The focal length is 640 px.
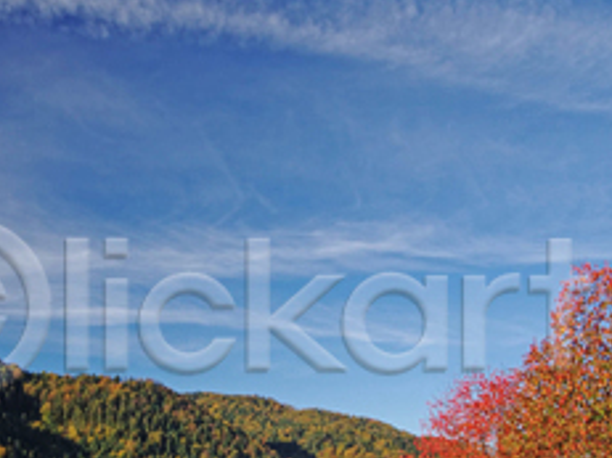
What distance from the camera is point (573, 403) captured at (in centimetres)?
1891

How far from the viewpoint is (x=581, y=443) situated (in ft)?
61.0

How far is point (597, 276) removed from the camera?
1960 cm

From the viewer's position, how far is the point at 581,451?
18.7 metres
